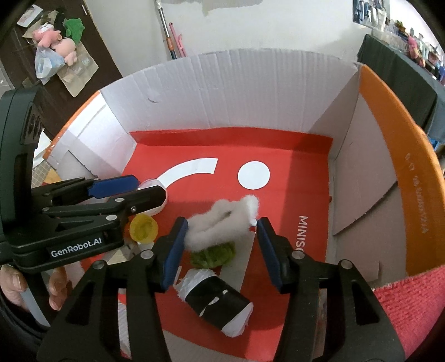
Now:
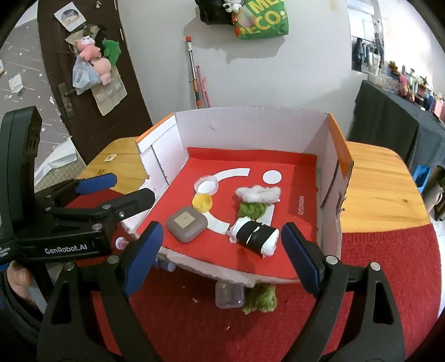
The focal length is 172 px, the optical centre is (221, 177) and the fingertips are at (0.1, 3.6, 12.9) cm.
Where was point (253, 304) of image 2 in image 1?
out of view
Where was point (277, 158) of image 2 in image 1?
[262, 140]
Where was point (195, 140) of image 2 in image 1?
[137, 121]
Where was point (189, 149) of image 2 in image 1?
[133, 133]
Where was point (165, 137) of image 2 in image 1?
[93, 127]
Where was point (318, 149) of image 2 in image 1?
[336, 128]
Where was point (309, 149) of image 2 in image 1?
[319, 127]
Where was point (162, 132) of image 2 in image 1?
[85, 122]
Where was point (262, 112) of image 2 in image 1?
[227, 60]
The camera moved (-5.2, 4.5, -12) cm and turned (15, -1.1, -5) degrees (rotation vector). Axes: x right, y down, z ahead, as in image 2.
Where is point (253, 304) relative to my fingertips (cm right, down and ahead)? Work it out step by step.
Match in image 1: out of view, so can't triangulate
Estimated depth ≈ 13.3 cm
Right of the camera ≈ 3.1 cm
Down from the camera ≈ 12.5 cm
Offset = (right, down, depth) − fingertips = (3.1, 12.5, 13.3) − (0.1, 3.6, 12.9) = (3.0, 8.9, 0.4) cm
If I closed now, would that point be between the fingertips? no
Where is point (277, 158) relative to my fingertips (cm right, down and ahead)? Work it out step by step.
Match in image 1: (262, 140)
Lens distortion: small
Corrected for the turn = (262, 140) rotated by (-15, 1.1, 5) degrees = (266, 189)
Parallax in y = 189 − 158 = 31 px
Pixels from centre = 189 − 177 = 12 px
Depth = (focal length × move down − pixels from centre × move ahead) / parallax = (172 × 4.5 − 12 × (-12)) / 31 = (774 − (-144)) / 31 = 918 / 31 = 29.6 cm
Right of the camera ≈ 10.0 cm
Down from the camera ≈ -3.4 cm
Offset = (right, down, depth) − fingertips = (10.0, -3.4, 29.6) − (0.1, 3.6, 12.9) = (9.9, -7.0, 16.7) cm
If I closed now, would that point be between the fingertips? no
